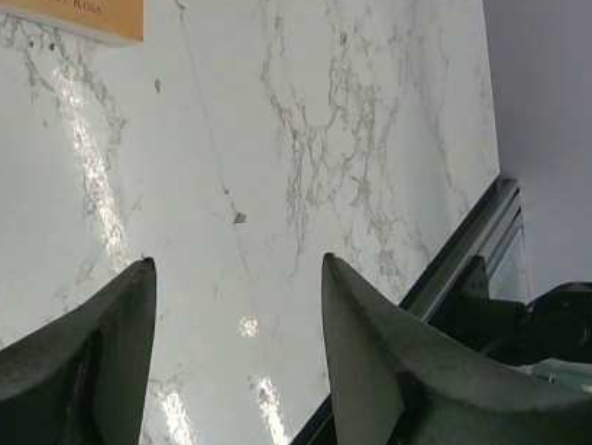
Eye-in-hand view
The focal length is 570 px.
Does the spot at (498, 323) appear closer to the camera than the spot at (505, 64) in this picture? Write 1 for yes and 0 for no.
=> 1
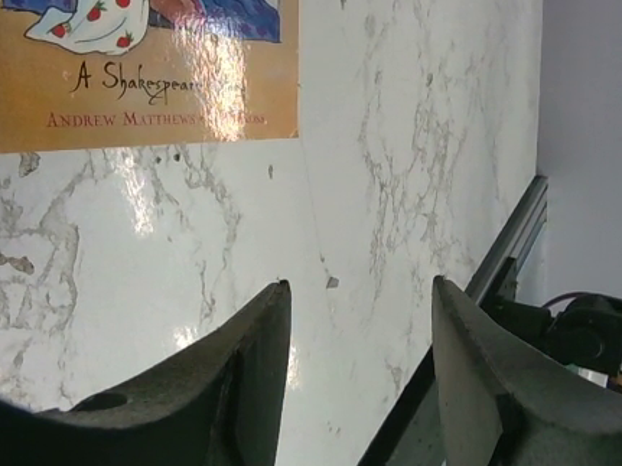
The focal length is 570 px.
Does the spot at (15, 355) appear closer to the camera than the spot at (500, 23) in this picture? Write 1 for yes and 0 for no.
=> 1
